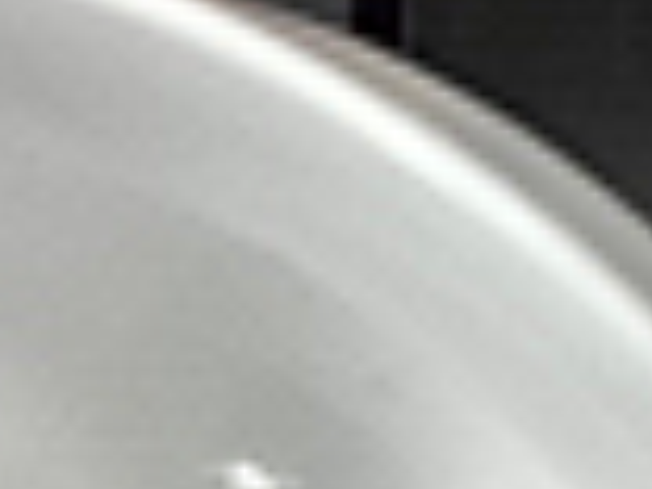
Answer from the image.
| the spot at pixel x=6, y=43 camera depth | 13 cm. |
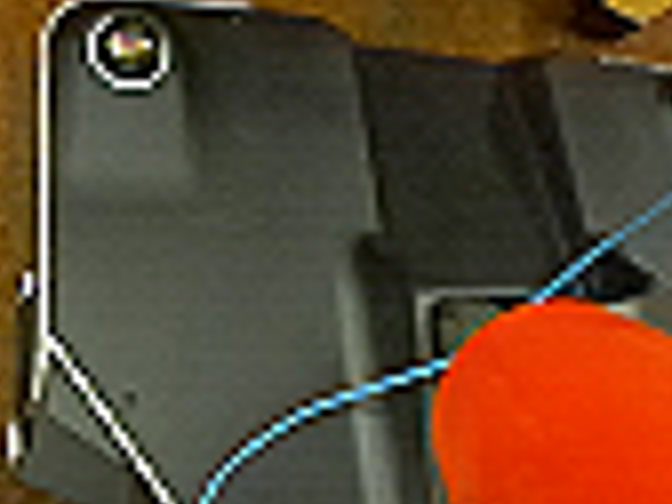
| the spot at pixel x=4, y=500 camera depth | 67 cm. |
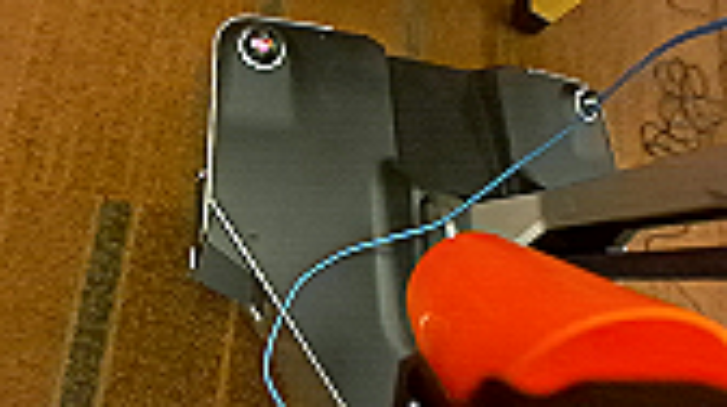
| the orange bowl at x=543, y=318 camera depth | 11 cm. |
